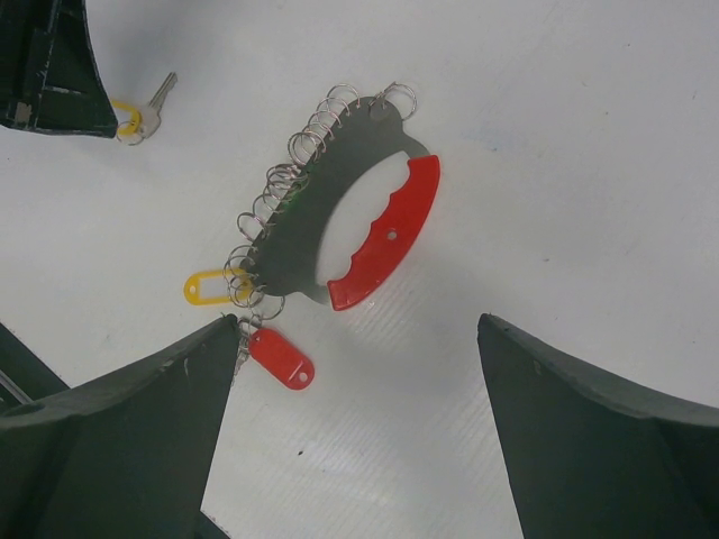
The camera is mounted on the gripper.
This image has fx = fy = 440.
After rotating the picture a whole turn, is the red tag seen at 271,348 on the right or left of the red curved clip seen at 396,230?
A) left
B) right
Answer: A) left
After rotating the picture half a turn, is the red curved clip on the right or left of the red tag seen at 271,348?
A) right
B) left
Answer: B) left
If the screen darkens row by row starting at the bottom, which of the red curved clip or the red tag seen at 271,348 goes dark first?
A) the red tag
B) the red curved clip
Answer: A) the red tag
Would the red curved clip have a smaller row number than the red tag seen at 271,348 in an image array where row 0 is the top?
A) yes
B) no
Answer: A) yes
